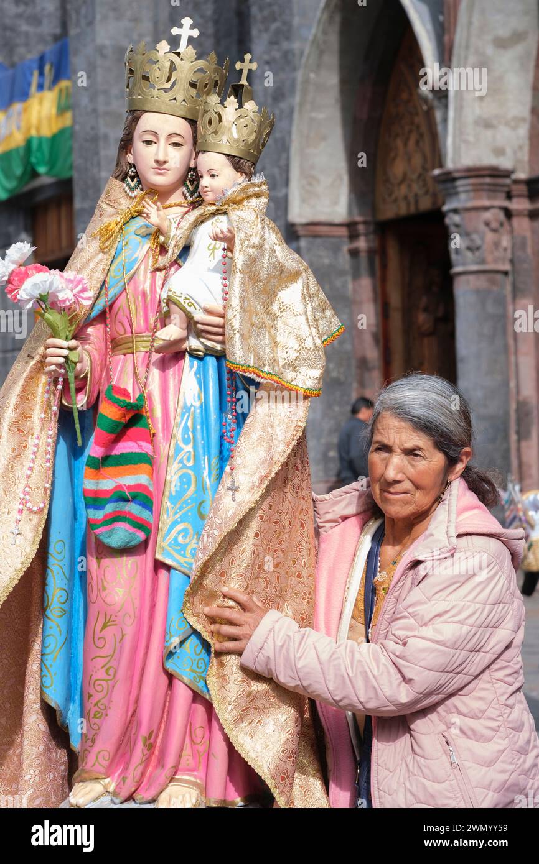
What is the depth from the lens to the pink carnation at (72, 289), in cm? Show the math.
Opposite edges: (66, 271), (66, 307)
Actual size across the view ≈ 9.9 cm
Apparent size = 307 - 271 = 36 px
Focal length ≈ 1200 px
Depth = focal length * actual size / apparent size = 1200 * 9.9 / 36 = 330.0 cm
